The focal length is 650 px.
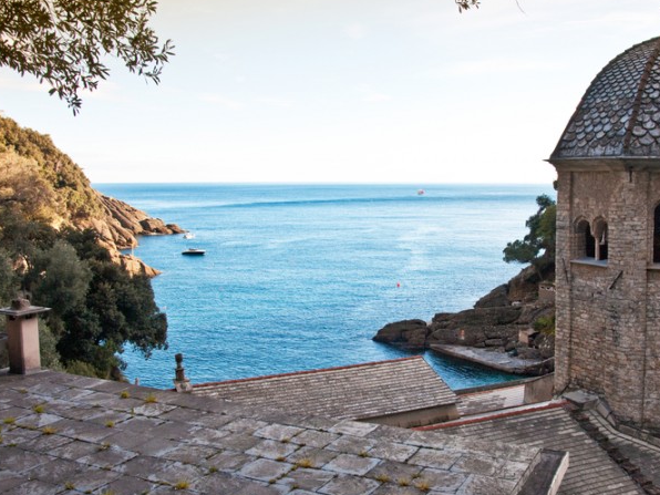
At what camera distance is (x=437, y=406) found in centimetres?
1800

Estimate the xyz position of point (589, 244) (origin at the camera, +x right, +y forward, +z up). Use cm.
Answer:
(656, 1597, 9)

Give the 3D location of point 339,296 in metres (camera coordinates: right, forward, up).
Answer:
(1.14, 71.70, -5.35)

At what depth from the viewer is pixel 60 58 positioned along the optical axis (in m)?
7.57

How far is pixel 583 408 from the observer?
1494 centimetres

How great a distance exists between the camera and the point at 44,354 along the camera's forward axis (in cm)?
2508

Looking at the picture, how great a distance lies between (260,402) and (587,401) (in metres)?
8.14

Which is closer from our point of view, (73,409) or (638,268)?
(73,409)

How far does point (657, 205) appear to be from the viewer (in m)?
14.3

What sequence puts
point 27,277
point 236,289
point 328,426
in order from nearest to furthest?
1. point 328,426
2. point 27,277
3. point 236,289

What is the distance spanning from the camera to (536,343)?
149 ft

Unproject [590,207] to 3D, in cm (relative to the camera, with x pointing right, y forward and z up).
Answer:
(621, 1508, 95)

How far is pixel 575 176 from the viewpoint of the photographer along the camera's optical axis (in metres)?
15.4

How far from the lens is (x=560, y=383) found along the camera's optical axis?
16.1 meters

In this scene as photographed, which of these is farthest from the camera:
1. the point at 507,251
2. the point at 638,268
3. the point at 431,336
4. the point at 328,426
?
the point at 507,251

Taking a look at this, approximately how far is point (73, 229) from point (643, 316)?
31099 millimetres

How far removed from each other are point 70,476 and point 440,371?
131ft

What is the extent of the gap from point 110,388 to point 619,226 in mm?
11122

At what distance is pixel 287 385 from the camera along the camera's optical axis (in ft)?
59.1

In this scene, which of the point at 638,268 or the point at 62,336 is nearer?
the point at 638,268

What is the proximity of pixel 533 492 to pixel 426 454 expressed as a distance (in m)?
1.08

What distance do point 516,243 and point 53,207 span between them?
4237 cm

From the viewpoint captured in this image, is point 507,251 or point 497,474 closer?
point 497,474
